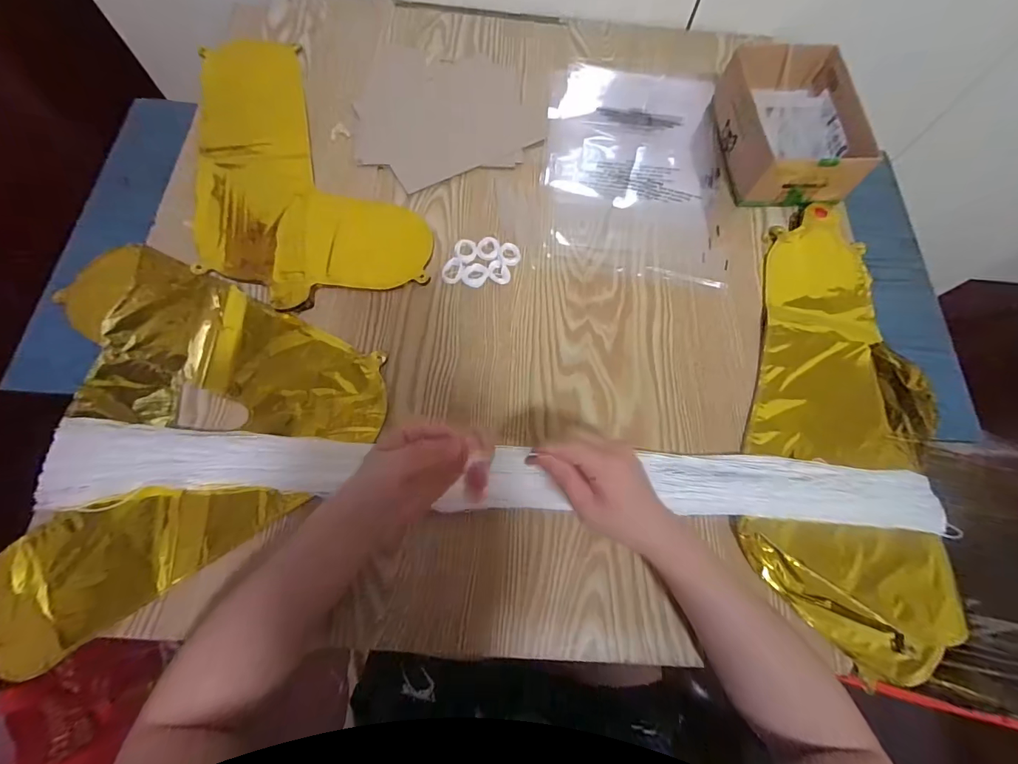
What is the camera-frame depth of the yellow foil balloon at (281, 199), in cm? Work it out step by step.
Edge pixels: (291, 45), (291, 310)
Actual size across the view: about 31.0 cm
Apparent size = 310 - 45 = 265 px
Focal length: about 430 px
Depth = focal length * actual size / apparent size = 430 * 31.0 / 265 = 50.3 cm
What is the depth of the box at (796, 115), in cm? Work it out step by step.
Edge pixels: (715, 127), (871, 127)
Actual size across the view: about 18.5 cm
Apparent size = 871 - 715 = 156 px
Depth = focal length * actual size / apparent size = 430 * 18.5 / 156 = 51.0 cm
